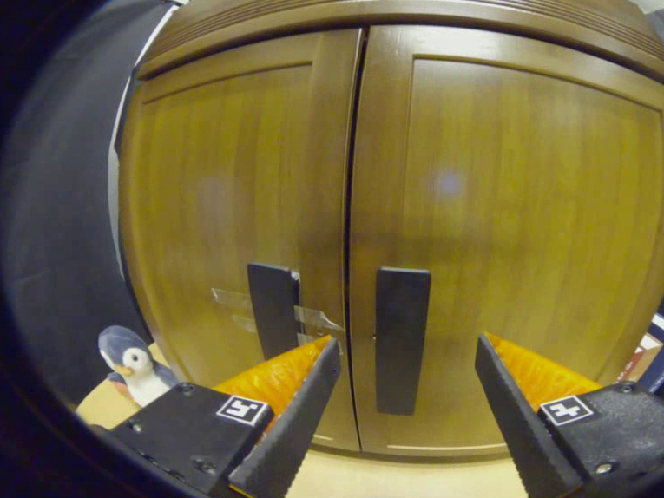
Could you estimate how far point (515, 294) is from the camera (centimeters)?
15.5
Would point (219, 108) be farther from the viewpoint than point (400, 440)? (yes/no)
no
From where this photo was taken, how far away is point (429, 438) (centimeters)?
22.8
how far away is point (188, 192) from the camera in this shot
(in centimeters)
21.5
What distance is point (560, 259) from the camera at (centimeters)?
13.7
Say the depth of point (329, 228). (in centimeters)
18.4
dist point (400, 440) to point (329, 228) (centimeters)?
27.8
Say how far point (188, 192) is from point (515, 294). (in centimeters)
27.1
